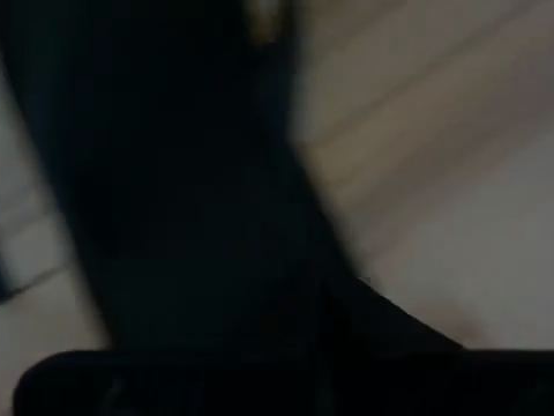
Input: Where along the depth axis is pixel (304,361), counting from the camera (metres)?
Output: The camera is 0.035 metres from pixel (304,361).
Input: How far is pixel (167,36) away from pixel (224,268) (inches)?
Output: That's roughly 4.2 inches.
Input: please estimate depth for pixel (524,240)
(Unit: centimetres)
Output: Roughly 13.8 centimetres from the viewpoint.
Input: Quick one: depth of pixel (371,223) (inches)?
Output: Estimated at 5.6 inches.
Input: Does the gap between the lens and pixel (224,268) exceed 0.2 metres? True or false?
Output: false
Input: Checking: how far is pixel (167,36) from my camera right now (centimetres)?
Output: Estimated at 16.7 centimetres.
